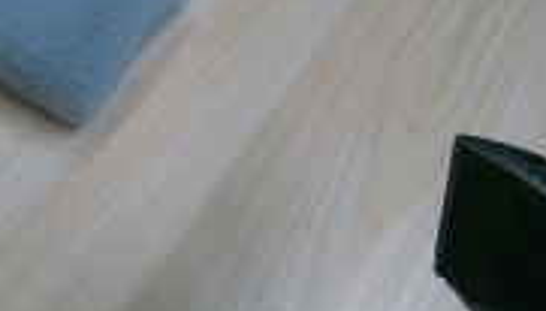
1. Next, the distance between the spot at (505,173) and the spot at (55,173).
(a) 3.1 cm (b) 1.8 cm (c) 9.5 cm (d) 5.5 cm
(c)
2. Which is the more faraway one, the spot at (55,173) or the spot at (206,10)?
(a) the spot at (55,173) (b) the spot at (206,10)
(b)
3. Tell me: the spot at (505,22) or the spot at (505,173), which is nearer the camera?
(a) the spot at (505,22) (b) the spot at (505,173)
(b)
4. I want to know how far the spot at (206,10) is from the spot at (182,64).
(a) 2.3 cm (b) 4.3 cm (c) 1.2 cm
(a)
